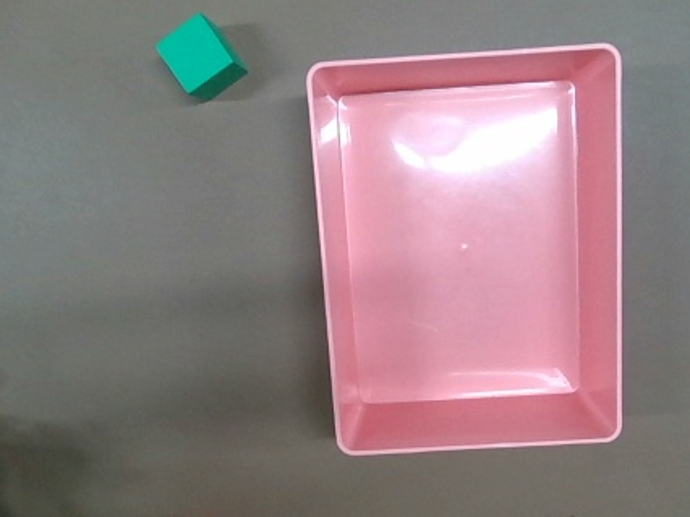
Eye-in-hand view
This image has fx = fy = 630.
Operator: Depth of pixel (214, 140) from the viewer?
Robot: 61.0 centimeters.
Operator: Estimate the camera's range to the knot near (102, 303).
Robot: This image doesn't seem to have a knot in it.
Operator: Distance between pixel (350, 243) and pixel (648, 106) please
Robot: 30.3 centimeters.
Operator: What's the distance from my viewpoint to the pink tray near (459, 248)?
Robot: 59.3 centimeters.
